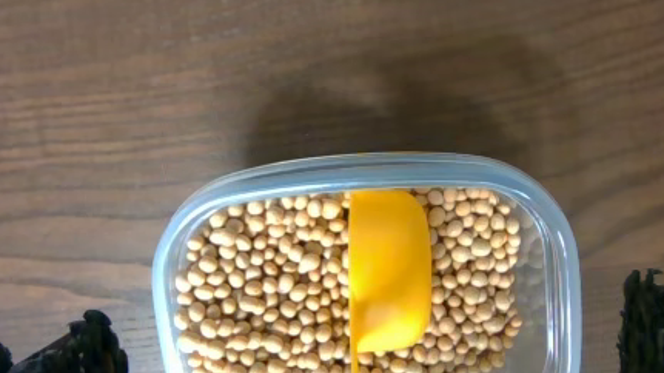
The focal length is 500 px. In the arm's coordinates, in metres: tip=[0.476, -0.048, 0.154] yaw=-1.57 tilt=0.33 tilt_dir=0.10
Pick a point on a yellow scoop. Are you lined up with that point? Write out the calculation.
Yellow scoop: pixel (389, 267)
Going straight down, the gripper lands at: (363, 227)
Gap right in the image ~ 0.010 m
Gap up in the image ~ -0.016 m
Image right, in the arm's axes = (cos(yaw), sin(yaw)) = (cos(-1.57), sin(-1.57)) = (0.001, -1.000)
Image up, in the arm's axes = (-sin(yaw), cos(yaw)) = (1.000, 0.001)
Move = gap right * image right + gap up * image up = 0.010 * (0.001, -1.000) + (-0.016) * (1.000, 0.001) = (-0.016, -0.010) m
Goal = tip + move = (0.476, -0.048) + (-0.016, -0.010) = (0.460, -0.058) m
Length of the move = sqrt((-0.016)**2 + (-0.010)**2) = 0.019 m
Lined up (within 0.02 m)? 0.019 < 0.02, so yes
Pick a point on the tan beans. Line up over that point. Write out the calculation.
Tan beans: pixel (281, 292)
Going straight down, the gripper lands at: (363, 227)
Gap right in the image ~ -0.033 m
Gap up in the image ~ -0.028 m
Image right, in the arm's axes = (cos(yaw), sin(yaw)) = (cos(-1.57), sin(-1.57)) = (0.001, -1.000)
Image up, in the arm's axes = (-sin(yaw), cos(yaw)) = (1.000, 0.001)
Move = gap right * image right + gap up * image up = -0.033 * (0.001, -1.000) + (-0.028) * (1.000, 0.001) = (-0.028, 0.033) m
Goal = tip + move = (0.476, -0.048) + (-0.028, 0.033) = (0.448, -0.015) m
Length of the move = sqrt((-0.028)**2 + 0.033**2) = 0.043 m
Already lined up (within 0.02 m)? 0.043 >= 0.02, so no
